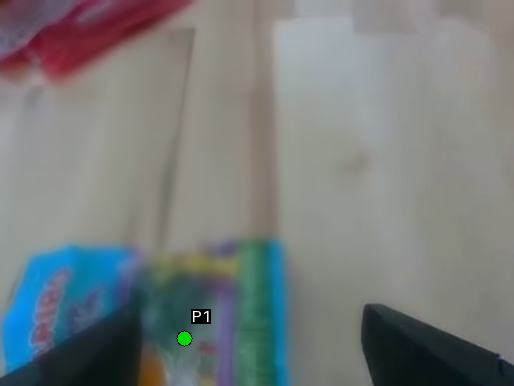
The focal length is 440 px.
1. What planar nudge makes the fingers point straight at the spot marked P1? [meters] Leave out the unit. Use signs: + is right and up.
(-0.020, -0.020)
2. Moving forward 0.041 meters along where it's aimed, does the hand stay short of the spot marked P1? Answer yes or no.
No.
